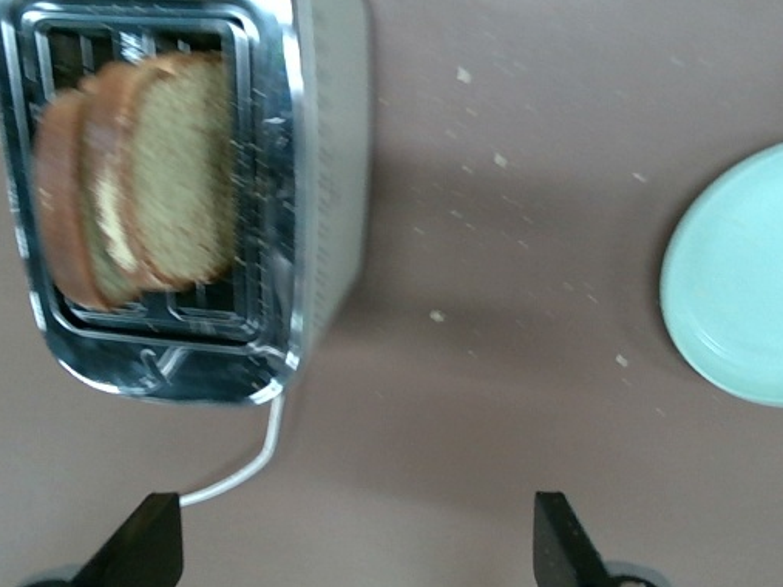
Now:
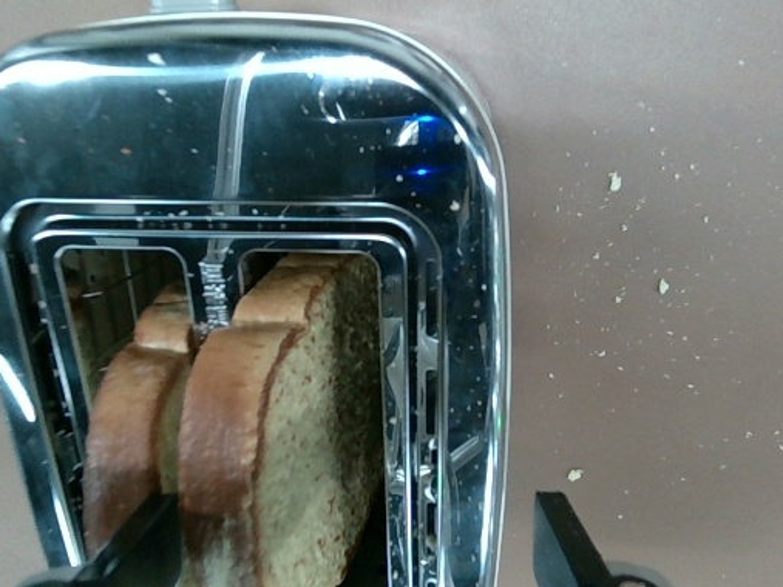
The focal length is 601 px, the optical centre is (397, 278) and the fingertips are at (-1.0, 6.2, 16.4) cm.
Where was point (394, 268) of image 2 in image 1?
[235, 43]
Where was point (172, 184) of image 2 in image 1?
out of view
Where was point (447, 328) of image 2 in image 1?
[267, 80]
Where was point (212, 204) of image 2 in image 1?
out of view
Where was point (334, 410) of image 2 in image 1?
[204, 155]
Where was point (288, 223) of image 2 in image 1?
[174, 12]
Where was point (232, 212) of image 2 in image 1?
[142, 4]
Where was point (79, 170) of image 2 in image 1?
out of view
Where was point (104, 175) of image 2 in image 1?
out of view
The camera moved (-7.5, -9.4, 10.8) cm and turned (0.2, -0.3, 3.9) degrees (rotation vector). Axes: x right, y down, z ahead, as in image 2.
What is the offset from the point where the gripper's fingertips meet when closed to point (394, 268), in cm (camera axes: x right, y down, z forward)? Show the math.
Match in image 1: (235, 43)
Lens distortion: small
Corrected for the turn = (235, 43) rotated by (-0.2, 0.3, -3.9) degrees = (223, 57)
Shift in y = 57 - 268 = -211 px
Pixels from centre = 57 - 278 = -221 px
Depth = (focal length * move down - pixels from centre * move ahead) / shift = (601 * (-9.4) - (-221) * 10.8) / (-211) = (-5649.4 - (-2386.8)) / (-211) = -3262.6 / (-211) = 15.5 cm
Right of the camera = (x - centre x) * depth / focal length = (394 - 397) * 15.5 / 601 = -0.1 cm
Down from the camera = (y - centre y) * depth / focal length = (268 - 278) * 15.5 / 601 = -0.3 cm
Offset = (right, down, depth) - fingertips = (-0.1, -0.3, 15.5) - (-1.0, 6.2, 16.4) = (0.9, -6.5, -0.9) cm
Between the fingers? no
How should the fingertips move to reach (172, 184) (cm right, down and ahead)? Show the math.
Match in image 1: out of view, so can't triangulate
Estimated depth: about 14.5 cm
Right of the camera = (x - centre x) * depth / focal length = (172 - 397) * 14.5 / 601 = -5.4 cm
Down from the camera = (y - centre y) * depth / focal length = (184 - 278) * 14.5 / 601 = -2.3 cm
Offset = (right, down, depth) - fingertips = (-5.4, -2.3, 14.5) - (-1.0, 6.2, 16.4) = (-4.4, -8.5, -1.9) cm
Between the fingers? no
